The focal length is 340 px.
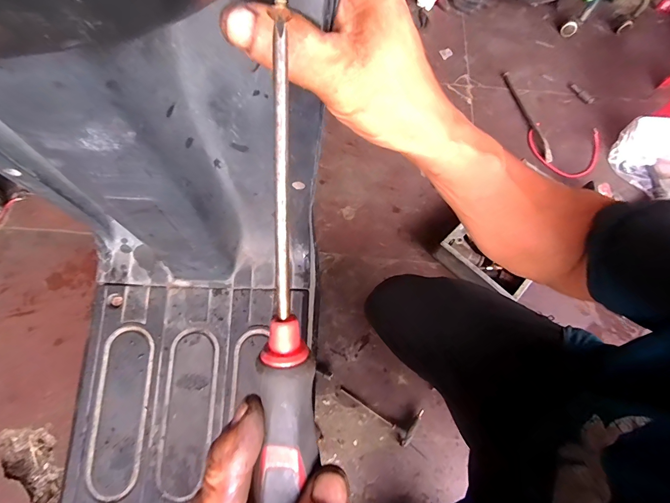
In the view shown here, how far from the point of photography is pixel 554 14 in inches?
46.23

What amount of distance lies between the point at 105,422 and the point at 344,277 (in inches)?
21.54

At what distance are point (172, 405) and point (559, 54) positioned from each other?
1.43m

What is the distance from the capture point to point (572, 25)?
3.690ft

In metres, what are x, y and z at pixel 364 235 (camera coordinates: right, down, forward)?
(0.075, -0.040, 0.869)

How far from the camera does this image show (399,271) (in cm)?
81.9

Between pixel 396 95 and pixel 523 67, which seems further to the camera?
pixel 523 67

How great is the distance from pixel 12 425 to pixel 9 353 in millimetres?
150

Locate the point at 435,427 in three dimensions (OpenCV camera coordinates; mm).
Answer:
(206, 358, 692)

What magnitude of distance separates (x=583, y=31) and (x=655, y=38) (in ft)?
0.70

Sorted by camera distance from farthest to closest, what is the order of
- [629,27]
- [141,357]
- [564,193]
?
[629,27] → [141,357] → [564,193]

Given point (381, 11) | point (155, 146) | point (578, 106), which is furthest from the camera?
point (578, 106)

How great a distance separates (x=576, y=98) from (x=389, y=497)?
3.916 feet

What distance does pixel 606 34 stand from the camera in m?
1.16

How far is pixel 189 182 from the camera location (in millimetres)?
234

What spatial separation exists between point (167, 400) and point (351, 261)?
1.762 feet

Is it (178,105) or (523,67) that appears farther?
(523,67)

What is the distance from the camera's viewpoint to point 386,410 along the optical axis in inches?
28.17

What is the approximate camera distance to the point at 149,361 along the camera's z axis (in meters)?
0.35

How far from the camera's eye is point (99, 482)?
324 mm

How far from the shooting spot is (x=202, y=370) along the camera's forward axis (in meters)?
0.35

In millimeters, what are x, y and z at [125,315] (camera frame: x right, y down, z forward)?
(-220, 67, 357)

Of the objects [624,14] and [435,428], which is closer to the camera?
[435,428]
